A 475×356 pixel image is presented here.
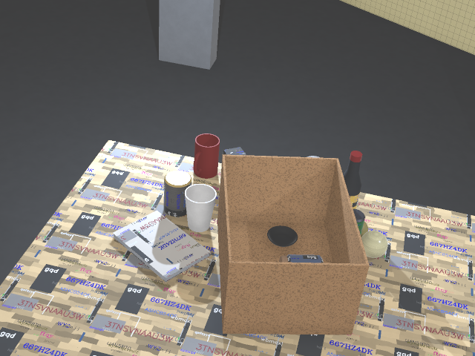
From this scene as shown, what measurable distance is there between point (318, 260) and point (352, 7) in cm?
372.5

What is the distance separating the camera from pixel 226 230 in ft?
5.206

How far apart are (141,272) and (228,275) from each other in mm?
331

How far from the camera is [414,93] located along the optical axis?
413.0 cm

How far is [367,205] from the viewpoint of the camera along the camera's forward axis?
204.6cm

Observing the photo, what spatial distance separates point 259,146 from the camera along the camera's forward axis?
356.4cm

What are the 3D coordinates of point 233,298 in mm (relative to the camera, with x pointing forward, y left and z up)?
(1554, 9, -264)

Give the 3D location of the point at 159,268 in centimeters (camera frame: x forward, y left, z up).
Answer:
(175.3, 19.3, -22.4)

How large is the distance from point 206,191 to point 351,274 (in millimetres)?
519

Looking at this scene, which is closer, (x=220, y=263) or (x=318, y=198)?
(x=220, y=263)

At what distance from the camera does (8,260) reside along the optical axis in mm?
2782

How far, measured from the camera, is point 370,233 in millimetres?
1837

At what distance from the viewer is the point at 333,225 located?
1.842 m

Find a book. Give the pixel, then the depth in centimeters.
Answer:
(161, 245), 182.1 centimeters

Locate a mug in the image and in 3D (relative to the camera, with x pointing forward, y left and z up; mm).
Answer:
(206, 156), at (2044, 89, 63)

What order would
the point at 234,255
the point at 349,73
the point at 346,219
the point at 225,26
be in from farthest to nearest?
the point at 225,26, the point at 349,73, the point at 234,255, the point at 346,219

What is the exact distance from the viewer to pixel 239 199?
189.3cm

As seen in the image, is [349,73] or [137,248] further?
[349,73]

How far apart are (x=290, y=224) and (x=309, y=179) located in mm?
153
